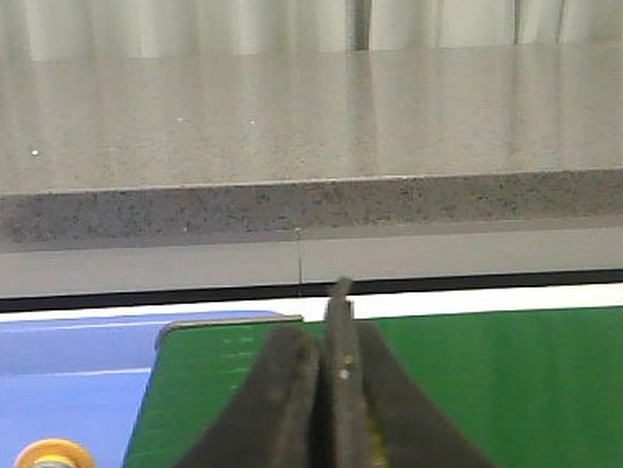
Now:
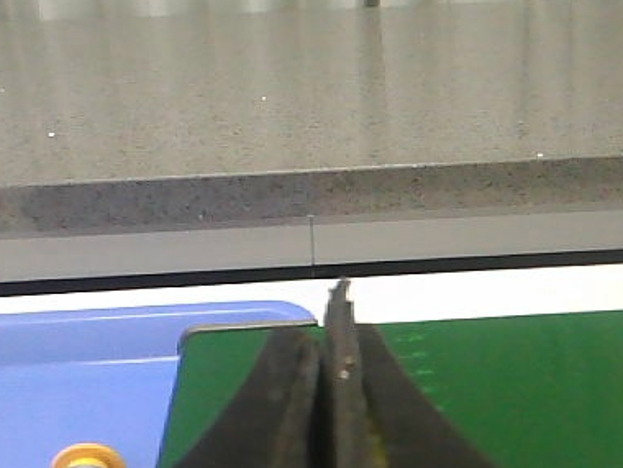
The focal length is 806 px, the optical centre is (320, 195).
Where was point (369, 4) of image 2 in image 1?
[359, 48]
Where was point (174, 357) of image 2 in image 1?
[150, 363]
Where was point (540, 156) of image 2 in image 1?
[531, 170]
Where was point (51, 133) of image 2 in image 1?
[35, 152]
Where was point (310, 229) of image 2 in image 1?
[297, 244]
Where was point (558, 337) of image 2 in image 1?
[552, 330]
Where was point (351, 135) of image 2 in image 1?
[339, 152]
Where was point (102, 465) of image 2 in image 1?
[69, 462]
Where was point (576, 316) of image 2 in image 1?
[570, 311]
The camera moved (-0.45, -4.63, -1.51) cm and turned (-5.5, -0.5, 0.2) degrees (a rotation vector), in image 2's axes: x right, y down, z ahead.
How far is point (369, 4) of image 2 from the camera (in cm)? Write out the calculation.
In image 1: (359, 48)
Lens distortion: small
Corrected for the turn = (359, 48) rotated by (5.5, 0.5, -0.2) degrees = (366, -34)
Parallax in y = -34 - 4 = -38 px
Pixels from centre = -34 - 195 = -229 px
Depth = (focal length * move down - pixels from centre * move ahead) / parallax = (806 * (-4.63) - (-229) * (-1.51)) / (-38) = (-3731.78 - 345.79) / (-38) = -4077.57 / (-38) = 107.3 cm
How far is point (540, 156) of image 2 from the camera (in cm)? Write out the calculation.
In image 1: (531, 170)
Lens distortion: small
Corrected for the turn = (531, 170) rotated by (5.5, 0.5, -0.2) degrees = (540, 91)
Parallax in y = 91 - 156 = -65 px
Pixels from centre = 91 - 195 = -104 px
Depth = (focal length * move down - pixels from centre * move ahead) / parallax = (806 * (-4.63) - (-104) * (-1.51)) / (-65) = (-3731.78 - 157.04) / (-65) = -3888.82 / (-65) = 59.8 cm
